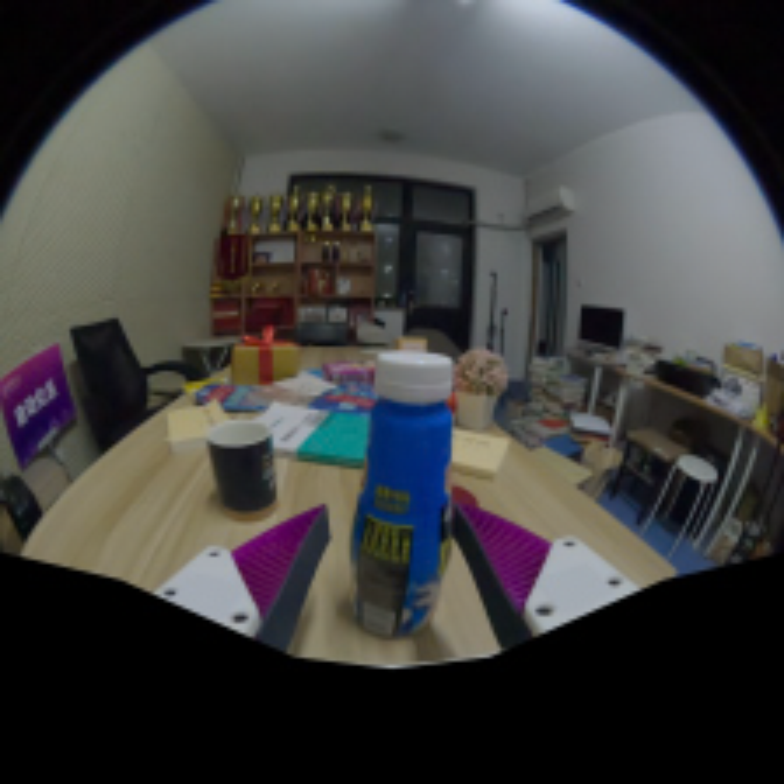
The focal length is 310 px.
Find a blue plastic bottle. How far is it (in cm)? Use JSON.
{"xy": [404, 509], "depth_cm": 15.1}
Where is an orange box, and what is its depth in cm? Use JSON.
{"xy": [264, 358], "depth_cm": 83.4}
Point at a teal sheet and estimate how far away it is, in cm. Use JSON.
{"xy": [334, 439], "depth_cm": 51.8}
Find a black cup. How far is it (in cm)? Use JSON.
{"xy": [243, 460], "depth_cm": 29.4}
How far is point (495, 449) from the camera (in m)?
0.514
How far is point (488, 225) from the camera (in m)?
3.401
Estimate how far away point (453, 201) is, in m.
3.290
